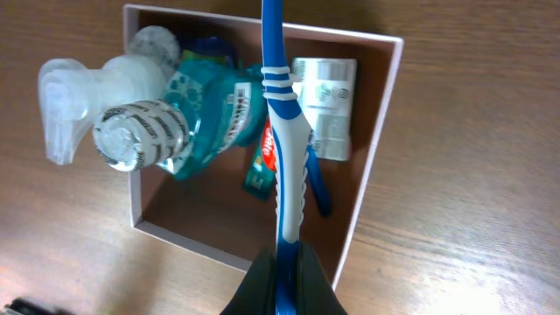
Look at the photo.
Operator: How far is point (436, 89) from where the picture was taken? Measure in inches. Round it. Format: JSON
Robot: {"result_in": 9}
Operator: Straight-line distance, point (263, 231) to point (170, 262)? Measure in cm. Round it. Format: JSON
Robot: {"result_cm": 18}
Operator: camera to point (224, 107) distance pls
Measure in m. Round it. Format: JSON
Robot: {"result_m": 0.17}
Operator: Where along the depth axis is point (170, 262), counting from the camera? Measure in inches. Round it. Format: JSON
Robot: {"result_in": 16}
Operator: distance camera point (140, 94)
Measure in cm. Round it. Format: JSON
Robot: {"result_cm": 17}
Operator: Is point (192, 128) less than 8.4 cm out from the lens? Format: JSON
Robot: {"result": false}
